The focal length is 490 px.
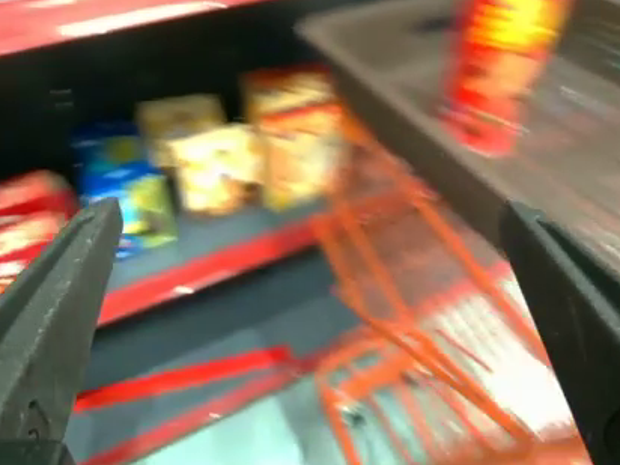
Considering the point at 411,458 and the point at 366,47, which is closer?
the point at 366,47

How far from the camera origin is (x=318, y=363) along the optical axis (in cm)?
105.4

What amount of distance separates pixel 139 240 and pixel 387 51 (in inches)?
17.03

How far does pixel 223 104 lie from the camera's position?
83.8cm

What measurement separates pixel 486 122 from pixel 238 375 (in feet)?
2.476

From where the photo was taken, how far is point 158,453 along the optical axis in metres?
0.999

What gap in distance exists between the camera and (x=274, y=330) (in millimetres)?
1078

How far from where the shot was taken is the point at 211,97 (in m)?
0.812

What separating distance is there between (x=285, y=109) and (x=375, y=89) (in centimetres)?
29.1

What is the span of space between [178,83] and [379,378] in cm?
70.6

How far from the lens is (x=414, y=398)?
3.486 feet

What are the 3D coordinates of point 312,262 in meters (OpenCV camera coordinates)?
(0.005, 0.073, 1.173)

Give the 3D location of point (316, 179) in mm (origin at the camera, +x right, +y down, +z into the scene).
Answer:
(11, -84, 785)

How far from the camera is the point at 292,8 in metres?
0.776

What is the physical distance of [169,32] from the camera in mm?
711

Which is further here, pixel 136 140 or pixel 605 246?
pixel 136 140

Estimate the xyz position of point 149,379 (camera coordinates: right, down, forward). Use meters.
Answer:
(-0.331, 0.306, 0.995)

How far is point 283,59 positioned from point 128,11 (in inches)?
17.36

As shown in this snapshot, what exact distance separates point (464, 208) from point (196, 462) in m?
0.856

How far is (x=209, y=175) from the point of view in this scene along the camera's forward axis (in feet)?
2.372

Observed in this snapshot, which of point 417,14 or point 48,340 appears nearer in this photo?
point 48,340

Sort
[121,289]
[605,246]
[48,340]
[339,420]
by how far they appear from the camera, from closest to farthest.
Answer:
[48,340] < [605,246] < [121,289] < [339,420]

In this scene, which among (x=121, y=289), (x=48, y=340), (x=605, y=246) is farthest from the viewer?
(x=121, y=289)
